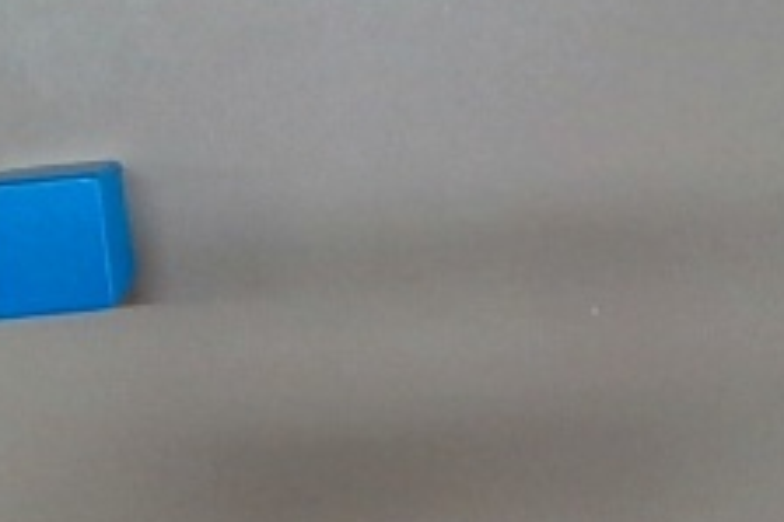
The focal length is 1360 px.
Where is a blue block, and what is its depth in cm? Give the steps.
Position in the image: (50, 229)
Edge pixels: (43, 170), (57, 310)
Apparent size = √((57 − 43)² + (310 − 170)²) = 141 px
Actual size ≈ 5.0 cm
Distance from the camera = focal length × actual size / apparent size = 1360 × 5.0 / 141 = 48.2 cm
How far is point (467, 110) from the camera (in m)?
0.524
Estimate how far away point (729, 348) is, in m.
0.545
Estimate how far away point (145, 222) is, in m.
0.531
